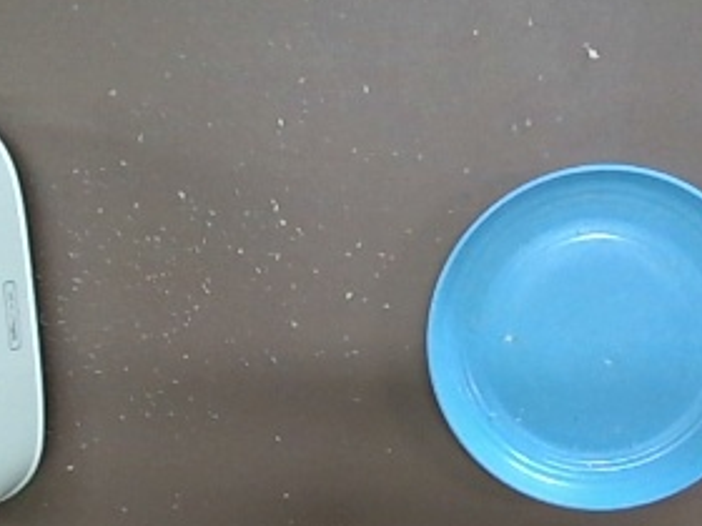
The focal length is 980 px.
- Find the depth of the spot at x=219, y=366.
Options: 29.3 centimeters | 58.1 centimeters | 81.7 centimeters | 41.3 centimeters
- 58.1 centimeters
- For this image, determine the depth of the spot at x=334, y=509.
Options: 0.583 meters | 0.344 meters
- 0.583 meters
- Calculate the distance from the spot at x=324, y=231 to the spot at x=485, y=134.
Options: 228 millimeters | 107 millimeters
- 107 millimeters
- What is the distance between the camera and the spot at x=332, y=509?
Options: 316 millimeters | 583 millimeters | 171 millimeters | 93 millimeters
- 583 millimeters
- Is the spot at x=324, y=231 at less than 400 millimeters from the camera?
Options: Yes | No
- No
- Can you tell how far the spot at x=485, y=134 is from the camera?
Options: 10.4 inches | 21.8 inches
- 21.8 inches
